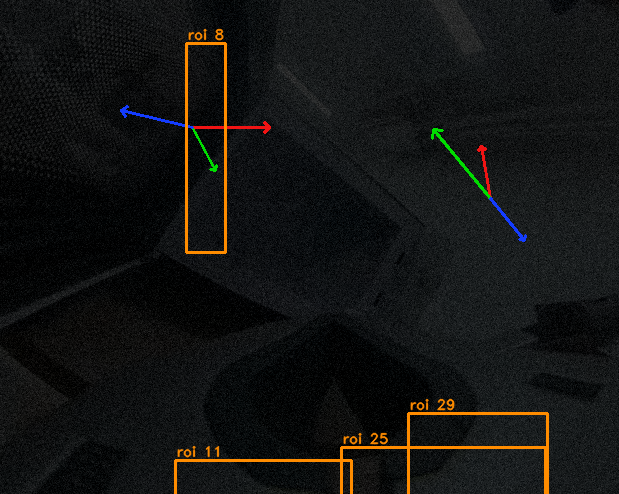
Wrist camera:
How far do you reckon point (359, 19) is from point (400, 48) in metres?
About 0.66 m

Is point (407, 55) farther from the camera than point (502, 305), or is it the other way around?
Point (407, 55)

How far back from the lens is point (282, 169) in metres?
About 0.28 m

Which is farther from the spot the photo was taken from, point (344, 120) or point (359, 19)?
Point (344, 120)

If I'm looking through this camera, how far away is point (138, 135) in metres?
About 0.12 m

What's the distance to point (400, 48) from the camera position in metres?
About 1.93 m

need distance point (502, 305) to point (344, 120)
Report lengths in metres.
About 3.84 m

